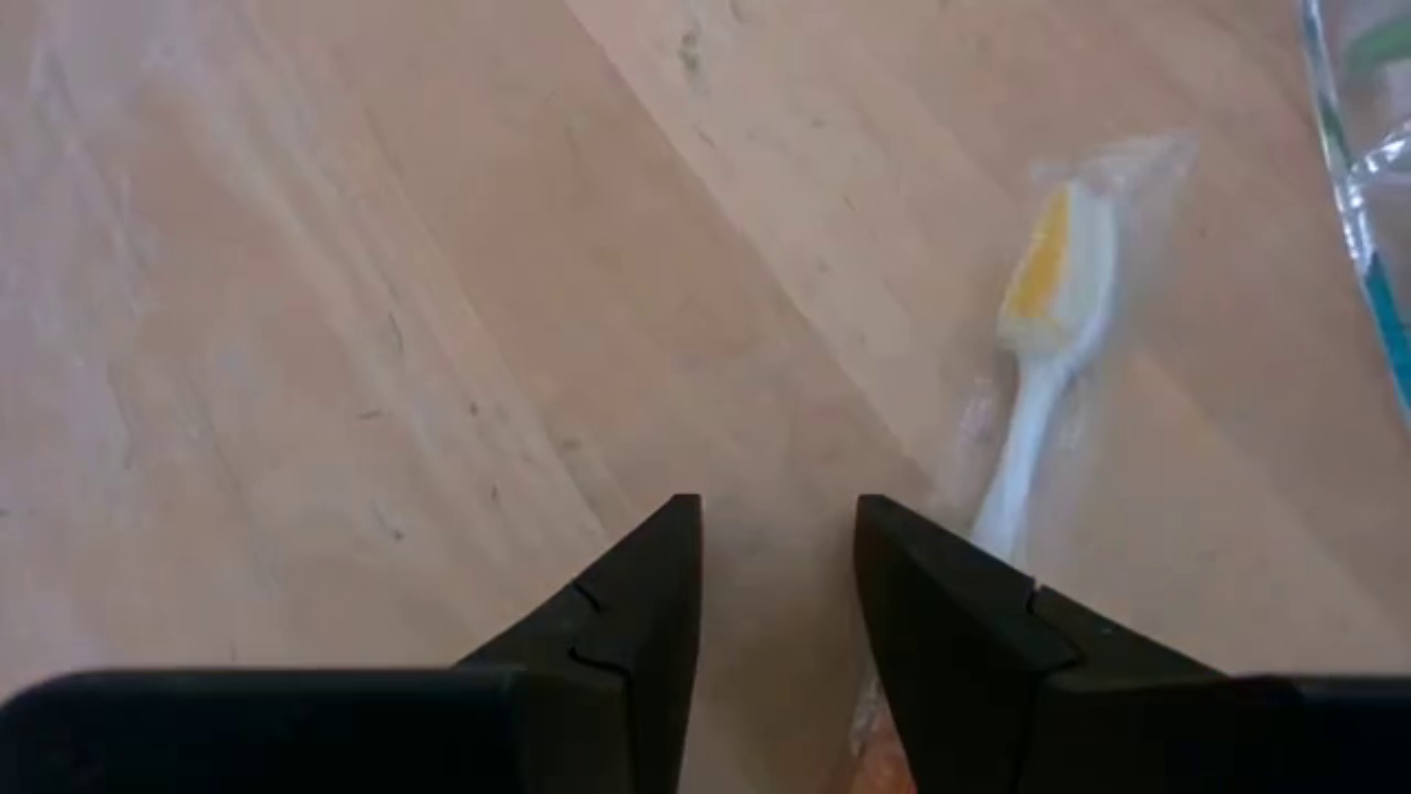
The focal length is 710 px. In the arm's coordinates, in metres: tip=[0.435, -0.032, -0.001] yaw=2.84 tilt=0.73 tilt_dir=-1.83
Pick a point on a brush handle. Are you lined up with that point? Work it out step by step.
Brush handle: at (997, 532)
Spot straight below the gripper: (777, 520)
Error right in the image ~ 0.034 m
Error up in the image ~ -0.002 m
Image right, in the arm's axes = (cos(yaw), sin(yaw)) = (cos(2.84), sin(2.84)) = (-0.955, 0.297)
Image up, in the arm's axes = (-sin(yaw), cos(yaw)) = (-0.297, -0.955)
Move = error right * image right + error up * image up = 0.034 * (-0.955, 0.297) + (-0.002) * (-0.297, -0.955) = (-0.032, 0.012) m
New position = tip + move = (0.435, -0.032) + (-0.032, 0.012) = (0.403, -0.020) m
Length of the move = sqrt((-0.032)**2 + 0.012**2) = 0.034 m
Lined up (within 0.02 m)? 0.034 >= 0.02, so no
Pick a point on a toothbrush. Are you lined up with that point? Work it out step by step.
Toothbrush: at (1061, 296)
Spot straight below the gripper: (777, 520)
Error right in the image ~ 0.049 m
Error up in the image ~ 0.038 m
Image right, in the arm's axes = (cos(yaw), sin(yaw)) = (cos(2.84), sin(2.84)) = (-0.955, 0.297)
Image up, in the arm's axes = (-sin(yaw), cos(yaw)) = (-0.297, -0.955)
Move = error right * image right + error up * image up = 0.049 * (-0.955, 0.297) + 0.038 * (-0.297, -0.955) = (-0.058, -0.022) m
New position = tip + move = (0.435, -0.032) + (-0.058, -0.022) = (0.377, -0.054) m
Length of the move = sqrt((-0.058)**2 + (-0.022)**2) = 0.062 m
Lined up (within 0.02 m)? 0.062 >= 0.02, so no
